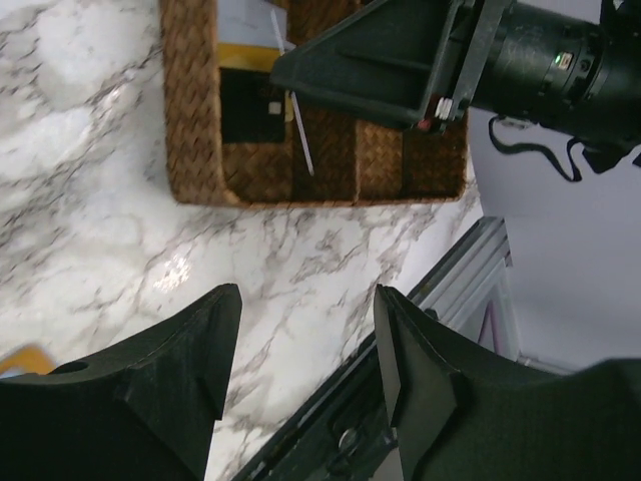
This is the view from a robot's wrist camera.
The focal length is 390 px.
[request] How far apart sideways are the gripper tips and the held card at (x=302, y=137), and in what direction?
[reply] left: 1.0 centimetres
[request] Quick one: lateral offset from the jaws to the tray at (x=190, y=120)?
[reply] left: 7.3 centimetres
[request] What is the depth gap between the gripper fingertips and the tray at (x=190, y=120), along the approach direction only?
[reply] approx. 12.7 centimetres
